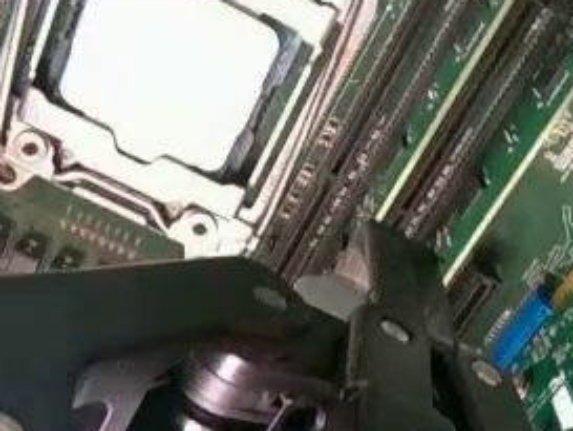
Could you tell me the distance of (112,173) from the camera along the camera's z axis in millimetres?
216

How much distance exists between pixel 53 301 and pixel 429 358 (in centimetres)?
5.5

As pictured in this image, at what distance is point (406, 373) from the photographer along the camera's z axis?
0.113m

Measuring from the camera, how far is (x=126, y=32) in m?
0.200

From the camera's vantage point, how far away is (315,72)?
204mm

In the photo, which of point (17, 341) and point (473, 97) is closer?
point (17, 341)

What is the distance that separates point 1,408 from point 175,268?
0.136 feet

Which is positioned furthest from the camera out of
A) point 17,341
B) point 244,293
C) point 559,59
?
point 559,59

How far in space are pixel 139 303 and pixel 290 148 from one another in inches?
4.47

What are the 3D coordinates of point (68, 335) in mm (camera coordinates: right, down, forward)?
(-24, 13, 92)

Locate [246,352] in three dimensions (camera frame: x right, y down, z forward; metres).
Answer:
(-0.005, 0.018, 0.111)

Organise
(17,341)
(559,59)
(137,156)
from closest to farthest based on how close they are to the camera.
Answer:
(17,341), (559,59), (137,156)

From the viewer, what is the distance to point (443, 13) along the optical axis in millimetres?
198

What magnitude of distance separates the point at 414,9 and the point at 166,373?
119mm

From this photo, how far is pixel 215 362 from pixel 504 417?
4.4cm

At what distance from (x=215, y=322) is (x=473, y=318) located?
0.129 metres

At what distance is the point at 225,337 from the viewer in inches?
4.25

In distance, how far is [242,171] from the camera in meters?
0.214

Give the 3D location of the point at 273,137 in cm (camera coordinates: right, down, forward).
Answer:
(-0.3, -1.9, 21.0)

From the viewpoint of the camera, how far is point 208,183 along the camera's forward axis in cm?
21.4

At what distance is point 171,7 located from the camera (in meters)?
0.198

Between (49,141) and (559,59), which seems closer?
(559,59)

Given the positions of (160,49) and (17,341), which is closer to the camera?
(17,341)
